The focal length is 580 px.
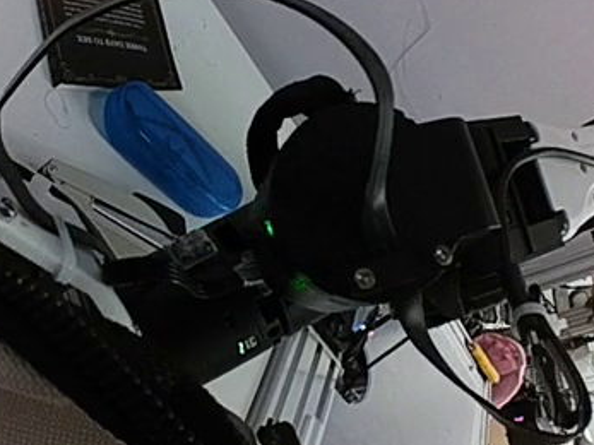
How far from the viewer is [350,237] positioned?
157 mm

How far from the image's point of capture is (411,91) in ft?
2.45

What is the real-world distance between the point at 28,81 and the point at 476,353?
3.057 ft

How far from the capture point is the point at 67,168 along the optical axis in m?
0.42

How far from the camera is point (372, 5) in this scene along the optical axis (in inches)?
27.07

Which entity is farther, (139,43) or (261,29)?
(261,29)

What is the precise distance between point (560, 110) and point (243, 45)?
1.417 feet

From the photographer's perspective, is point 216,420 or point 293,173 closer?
point 216,420

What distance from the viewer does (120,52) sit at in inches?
20.03

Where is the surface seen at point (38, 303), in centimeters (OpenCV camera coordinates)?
(-3.1, 1.1, 6.7)

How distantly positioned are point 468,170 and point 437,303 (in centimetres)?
8.6

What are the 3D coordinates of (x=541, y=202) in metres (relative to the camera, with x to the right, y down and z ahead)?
(0.115, -0.007, 0.258)

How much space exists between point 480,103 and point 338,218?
0.64 metres

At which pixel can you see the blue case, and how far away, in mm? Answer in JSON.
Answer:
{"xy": [166, 146], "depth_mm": 496}

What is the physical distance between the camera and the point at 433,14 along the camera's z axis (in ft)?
2.21

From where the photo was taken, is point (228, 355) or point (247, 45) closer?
point (228, 355)

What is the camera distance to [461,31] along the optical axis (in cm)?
67.9

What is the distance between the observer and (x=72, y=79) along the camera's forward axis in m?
0.45
